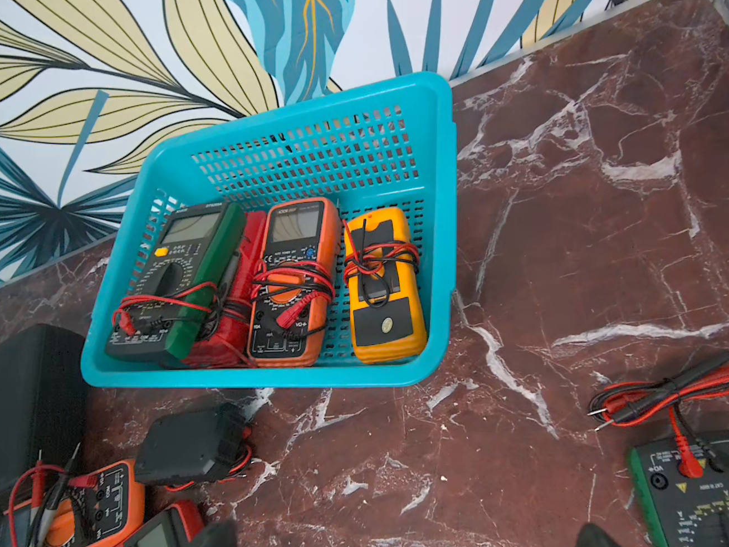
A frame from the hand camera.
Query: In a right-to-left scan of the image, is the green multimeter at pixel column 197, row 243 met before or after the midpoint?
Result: after
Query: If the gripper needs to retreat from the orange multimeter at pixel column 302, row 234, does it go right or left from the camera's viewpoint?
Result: right
